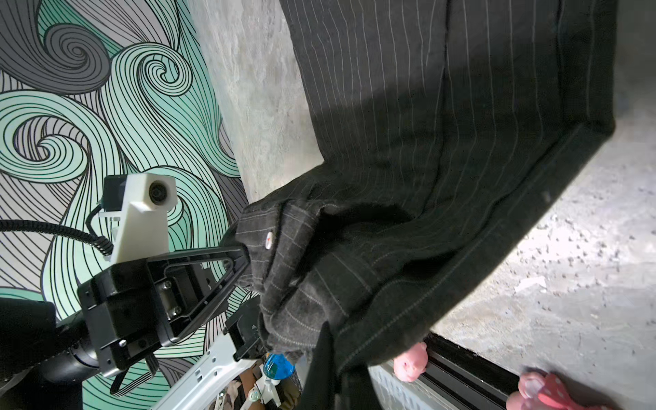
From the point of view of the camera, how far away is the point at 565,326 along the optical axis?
0.506 ft

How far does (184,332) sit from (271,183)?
1.063 ft

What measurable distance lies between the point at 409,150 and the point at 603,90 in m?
0.103

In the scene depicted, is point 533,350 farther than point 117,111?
No

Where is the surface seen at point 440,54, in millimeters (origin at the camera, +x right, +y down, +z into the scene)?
(68, -91, 152)

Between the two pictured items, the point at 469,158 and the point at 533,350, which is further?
the point at 533,350

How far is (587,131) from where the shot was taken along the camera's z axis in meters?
0.113

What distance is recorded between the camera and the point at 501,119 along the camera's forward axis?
0.139 metres

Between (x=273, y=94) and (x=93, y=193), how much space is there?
1.596 feet

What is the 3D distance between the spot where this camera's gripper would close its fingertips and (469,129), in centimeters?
14.4

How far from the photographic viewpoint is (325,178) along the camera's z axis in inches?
9.87

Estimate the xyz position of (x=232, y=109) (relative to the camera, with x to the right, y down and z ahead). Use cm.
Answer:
(-23.9, -19.8, 52.4)

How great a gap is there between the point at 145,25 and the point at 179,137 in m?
0.244

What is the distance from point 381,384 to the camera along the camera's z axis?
0.361 metres

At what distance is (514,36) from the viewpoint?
0.408ft

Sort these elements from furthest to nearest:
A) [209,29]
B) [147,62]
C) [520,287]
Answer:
[147,62]
[209,29]
[520,287]

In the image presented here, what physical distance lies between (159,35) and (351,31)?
62.4cm

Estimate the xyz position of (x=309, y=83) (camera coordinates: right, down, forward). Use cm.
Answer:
(-3.3, -13.1, 27.2)

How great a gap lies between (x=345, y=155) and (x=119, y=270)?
0.214m

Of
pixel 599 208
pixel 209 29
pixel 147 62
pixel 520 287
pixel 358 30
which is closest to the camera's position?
pixel 599 208

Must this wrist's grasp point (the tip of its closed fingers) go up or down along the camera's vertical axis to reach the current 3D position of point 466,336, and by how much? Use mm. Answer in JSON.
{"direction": "down", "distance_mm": 68}

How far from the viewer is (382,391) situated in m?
0.367

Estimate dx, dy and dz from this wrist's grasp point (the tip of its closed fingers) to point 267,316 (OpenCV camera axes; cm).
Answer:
(-3.8, 1.0, 3.5)

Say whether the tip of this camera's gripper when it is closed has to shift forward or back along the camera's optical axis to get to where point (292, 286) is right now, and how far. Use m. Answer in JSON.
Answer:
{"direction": "forward", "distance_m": 0.034}

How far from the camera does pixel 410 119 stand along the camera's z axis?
182 millimetres

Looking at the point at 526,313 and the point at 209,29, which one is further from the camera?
the point at 209,29

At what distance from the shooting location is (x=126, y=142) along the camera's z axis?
1.760 feet
